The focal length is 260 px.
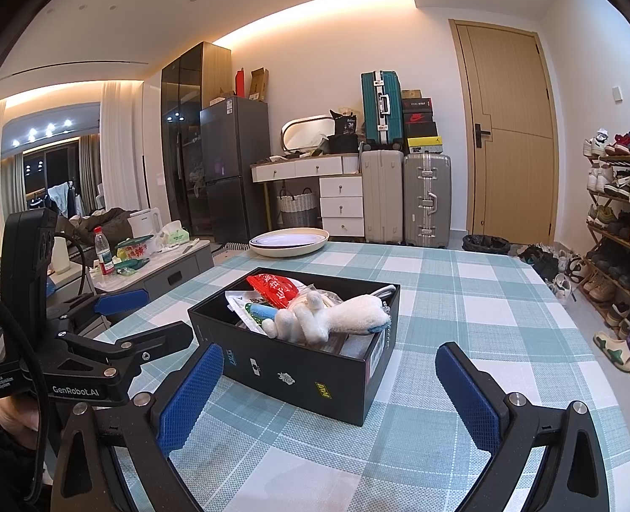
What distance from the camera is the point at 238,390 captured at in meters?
0.219

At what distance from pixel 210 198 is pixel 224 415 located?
8.453 ft

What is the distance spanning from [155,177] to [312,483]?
357.7cm

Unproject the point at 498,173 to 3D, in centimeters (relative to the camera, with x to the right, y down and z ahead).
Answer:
(157.8, -75.4, 175.6)

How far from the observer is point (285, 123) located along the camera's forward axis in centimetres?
238.4

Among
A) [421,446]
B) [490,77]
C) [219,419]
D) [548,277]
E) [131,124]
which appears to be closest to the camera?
[421,446]

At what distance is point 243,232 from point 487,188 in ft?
7.455

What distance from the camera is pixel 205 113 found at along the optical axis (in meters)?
2.146

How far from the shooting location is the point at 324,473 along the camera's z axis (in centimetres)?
13.3

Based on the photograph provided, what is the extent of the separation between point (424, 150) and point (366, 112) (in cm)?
51.7

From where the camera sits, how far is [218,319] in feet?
0.849

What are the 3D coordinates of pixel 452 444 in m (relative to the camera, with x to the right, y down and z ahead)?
(0.102, 0.141, 0.137)

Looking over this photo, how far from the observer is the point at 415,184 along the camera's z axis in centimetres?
167.8

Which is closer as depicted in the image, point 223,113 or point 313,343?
point 313,343

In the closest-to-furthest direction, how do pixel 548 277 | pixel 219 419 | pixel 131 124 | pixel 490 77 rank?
pixel 219 419 → pixel 548 277 → pixel 490 77 → pixel 131 124

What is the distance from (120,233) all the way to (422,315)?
76.15 inches

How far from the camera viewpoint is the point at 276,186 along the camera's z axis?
8.096 ft

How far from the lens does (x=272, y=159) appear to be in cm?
207.7

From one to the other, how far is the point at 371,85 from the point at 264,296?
1938mm

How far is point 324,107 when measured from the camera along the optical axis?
2.167m

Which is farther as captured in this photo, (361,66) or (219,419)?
(361,66)

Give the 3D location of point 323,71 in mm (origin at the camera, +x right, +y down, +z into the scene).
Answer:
(56, -1784, 2038)

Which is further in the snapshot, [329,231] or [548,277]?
[329,231]
